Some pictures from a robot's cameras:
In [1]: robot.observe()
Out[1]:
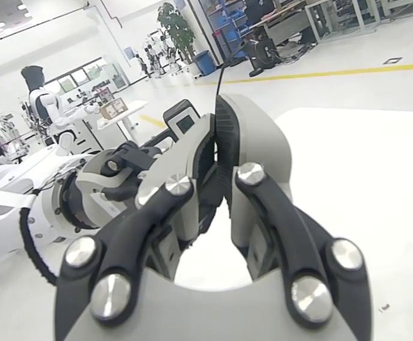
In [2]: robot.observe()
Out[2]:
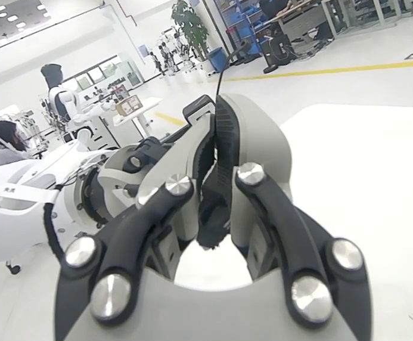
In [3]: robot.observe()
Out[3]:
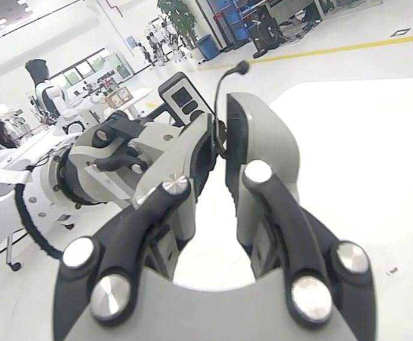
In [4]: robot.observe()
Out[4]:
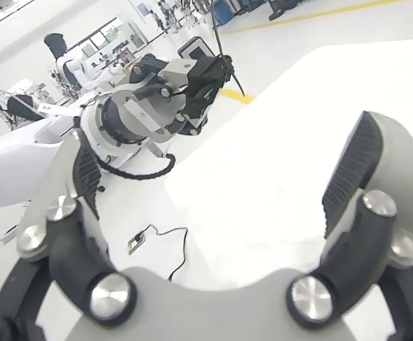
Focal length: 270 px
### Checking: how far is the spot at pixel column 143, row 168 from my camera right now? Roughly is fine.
2.6 meters

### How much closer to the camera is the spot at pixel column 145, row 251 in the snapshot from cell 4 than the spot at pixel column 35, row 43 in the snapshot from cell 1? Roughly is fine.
3.9 meters

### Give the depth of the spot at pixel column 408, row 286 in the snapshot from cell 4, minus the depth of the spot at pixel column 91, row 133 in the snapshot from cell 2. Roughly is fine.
-2.9 meters

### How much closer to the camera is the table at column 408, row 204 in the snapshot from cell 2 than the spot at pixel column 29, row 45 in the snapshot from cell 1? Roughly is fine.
5.2 meters

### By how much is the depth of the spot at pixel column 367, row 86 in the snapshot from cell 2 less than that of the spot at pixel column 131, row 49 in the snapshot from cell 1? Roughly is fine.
3.8 meters

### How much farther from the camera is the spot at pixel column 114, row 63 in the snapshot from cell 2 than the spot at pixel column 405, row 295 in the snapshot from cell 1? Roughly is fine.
5.6 meters

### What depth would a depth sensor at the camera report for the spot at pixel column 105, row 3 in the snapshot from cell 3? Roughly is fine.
5.7 meters

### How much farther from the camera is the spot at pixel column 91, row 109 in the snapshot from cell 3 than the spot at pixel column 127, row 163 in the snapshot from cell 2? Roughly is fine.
2.7 meters

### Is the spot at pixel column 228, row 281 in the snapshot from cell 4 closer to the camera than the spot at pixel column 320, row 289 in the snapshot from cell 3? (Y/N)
N

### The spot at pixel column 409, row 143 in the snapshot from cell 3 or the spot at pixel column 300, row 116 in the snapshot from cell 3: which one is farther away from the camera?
the spot at pixel column 300, row 116 in the snapshot from cell 3

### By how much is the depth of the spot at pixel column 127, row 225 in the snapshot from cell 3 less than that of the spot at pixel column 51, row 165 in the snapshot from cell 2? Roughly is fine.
0.2 meters

